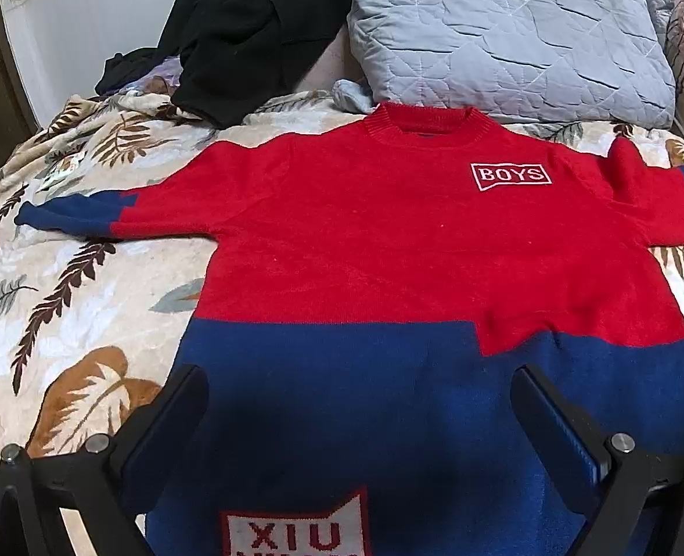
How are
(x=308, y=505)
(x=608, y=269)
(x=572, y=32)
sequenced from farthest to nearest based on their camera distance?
(x=572, y=32)
(x=608, y=269)
(x=308, y=505)

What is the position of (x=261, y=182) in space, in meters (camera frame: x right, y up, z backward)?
(-0.084, 0.098, -0.350)

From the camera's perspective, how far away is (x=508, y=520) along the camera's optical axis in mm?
140

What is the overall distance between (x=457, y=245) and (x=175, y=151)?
399 millimetres

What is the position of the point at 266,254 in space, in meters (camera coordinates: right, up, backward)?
(-0.061, 0.019, -0.284)

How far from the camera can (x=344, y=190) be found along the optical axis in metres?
0.335

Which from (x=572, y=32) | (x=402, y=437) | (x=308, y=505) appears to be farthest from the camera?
(x=572, y=32)

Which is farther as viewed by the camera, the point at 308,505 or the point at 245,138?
the point at 245,138

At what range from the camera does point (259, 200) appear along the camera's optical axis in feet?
1.085

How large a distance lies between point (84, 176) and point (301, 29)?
0.408m

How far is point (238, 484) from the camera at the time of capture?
0.557ft

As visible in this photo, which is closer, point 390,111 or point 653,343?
point 653,343

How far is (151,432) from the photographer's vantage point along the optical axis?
0.072 meters

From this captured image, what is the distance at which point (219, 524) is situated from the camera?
0.153 metres

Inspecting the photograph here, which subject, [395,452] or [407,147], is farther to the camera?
[407,147]

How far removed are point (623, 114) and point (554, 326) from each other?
1.423 feet

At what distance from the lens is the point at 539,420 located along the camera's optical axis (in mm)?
84

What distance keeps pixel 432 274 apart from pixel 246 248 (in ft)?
0.498

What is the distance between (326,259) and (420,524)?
7.85 inches

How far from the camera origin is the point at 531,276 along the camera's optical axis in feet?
0.838

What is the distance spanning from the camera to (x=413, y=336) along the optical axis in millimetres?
232

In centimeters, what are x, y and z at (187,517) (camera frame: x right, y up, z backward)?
(-8.9, -13.6, -15.5)

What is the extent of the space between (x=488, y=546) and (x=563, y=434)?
12.0 cm
